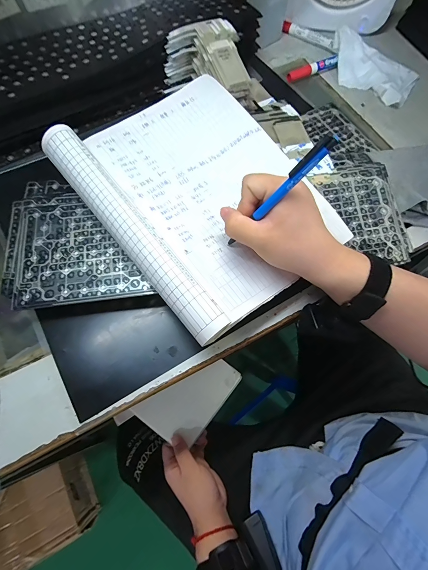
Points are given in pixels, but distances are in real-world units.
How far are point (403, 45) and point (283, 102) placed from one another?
0.319m

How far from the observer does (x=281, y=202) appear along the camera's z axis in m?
0.258

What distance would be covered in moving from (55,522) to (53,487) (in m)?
0.084

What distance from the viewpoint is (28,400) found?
287 mm

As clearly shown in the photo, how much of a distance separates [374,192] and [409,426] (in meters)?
0.361

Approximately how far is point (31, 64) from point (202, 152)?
10.90 inches

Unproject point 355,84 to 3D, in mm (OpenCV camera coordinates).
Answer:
(243, -343, 494)

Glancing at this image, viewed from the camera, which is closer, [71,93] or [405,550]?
[405,550]

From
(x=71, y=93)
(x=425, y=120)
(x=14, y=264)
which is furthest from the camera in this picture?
(x=425, y=120)

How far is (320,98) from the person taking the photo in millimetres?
477

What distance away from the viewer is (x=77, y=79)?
0.390 metres

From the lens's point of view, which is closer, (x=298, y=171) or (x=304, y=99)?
(x=298, y=171)

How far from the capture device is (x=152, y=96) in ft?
1.476

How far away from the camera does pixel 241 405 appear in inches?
42.60

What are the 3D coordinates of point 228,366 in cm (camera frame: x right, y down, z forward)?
(2.4, 13.4, 47.6)

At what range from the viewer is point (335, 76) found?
500 millimetres

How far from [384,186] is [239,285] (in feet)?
0.748

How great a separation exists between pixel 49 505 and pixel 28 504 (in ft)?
0.216

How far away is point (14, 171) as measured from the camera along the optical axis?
39.5 cm

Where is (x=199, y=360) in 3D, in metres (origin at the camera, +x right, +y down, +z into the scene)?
(-0.016, 0.080, 0.306)

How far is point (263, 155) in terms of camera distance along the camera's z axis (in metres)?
0.357

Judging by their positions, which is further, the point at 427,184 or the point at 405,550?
the point at 427,184

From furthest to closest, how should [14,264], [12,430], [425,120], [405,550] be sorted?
[425,120] → [14,264] → [12,430] → [405,550]
